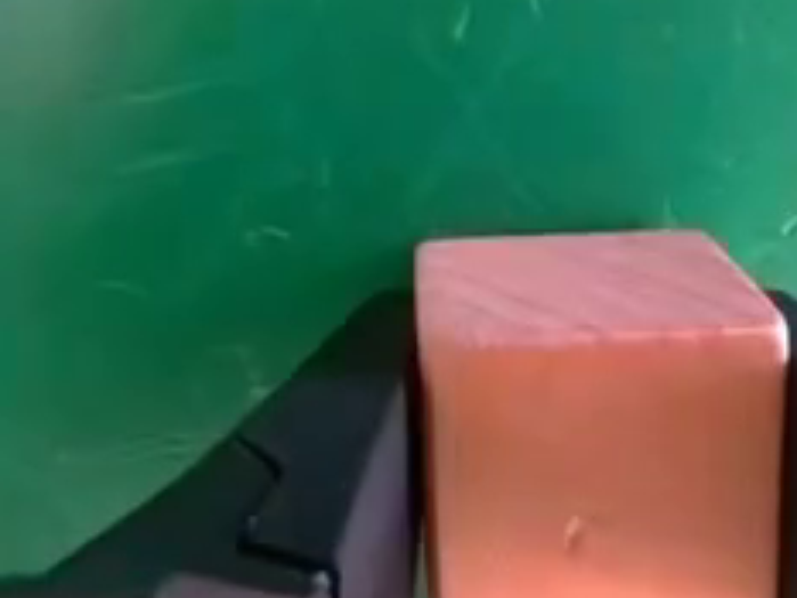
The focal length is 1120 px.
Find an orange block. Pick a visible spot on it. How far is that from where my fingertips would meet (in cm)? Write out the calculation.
Where the fingertips would meet: pixel (613, 358), depth ≈ 10.9 cm
Orange block: pixel (603, 346), depth ≈ 8.6 cm
Ahead = object depth − fingertip depth = 8.6 − 10.9 = -2.3 cm
Right of the fingertips ≈ -0.3 cm
Down from the fingertips ≈ -0.5 cm
Straight-line distance = √(ahead² + right² + down²) = √((-2.3)² + (-0.3)² + (-0.5)²) = 2.4 cm
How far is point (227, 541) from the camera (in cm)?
6.2
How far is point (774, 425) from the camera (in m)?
0.092
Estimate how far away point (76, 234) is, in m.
0.107
